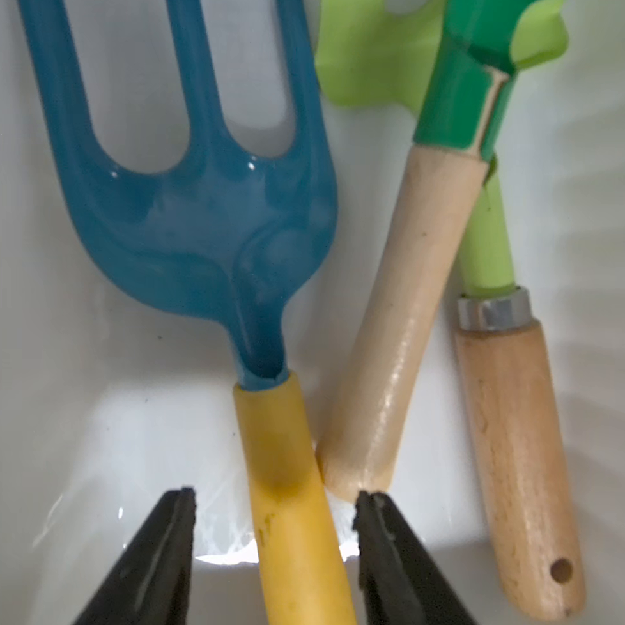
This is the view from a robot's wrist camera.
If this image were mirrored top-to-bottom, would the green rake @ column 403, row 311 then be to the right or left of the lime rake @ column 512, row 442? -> Left.
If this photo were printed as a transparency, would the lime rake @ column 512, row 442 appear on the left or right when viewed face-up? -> Right.
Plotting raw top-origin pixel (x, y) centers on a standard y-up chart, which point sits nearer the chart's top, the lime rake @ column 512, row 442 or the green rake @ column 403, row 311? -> The lime rake.
